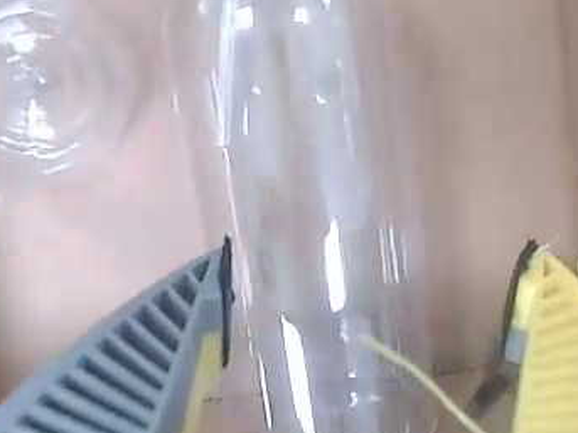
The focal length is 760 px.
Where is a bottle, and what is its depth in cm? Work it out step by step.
Location: (280, 49)
Edge pixels: (194, 177), (408, 132)
Size in the image = √((408 − 194)² + (177 − 132)²) = 219 px
Physical size ≈ 4.9 cm
Depth = focal length × physical size ÷ size in the image = 760 × 4.9 ÷ 219 = 17.0 cm
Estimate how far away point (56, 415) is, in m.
0.091
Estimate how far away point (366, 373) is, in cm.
16.9
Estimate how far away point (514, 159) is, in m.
0.166
